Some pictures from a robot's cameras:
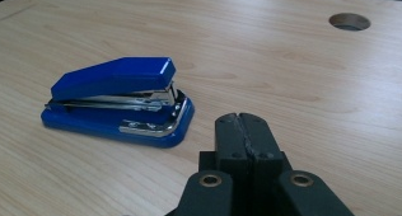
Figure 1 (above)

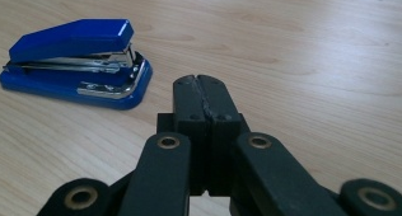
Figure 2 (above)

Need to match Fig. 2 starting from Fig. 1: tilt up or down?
down
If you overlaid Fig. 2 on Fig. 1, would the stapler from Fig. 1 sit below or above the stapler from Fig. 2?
below
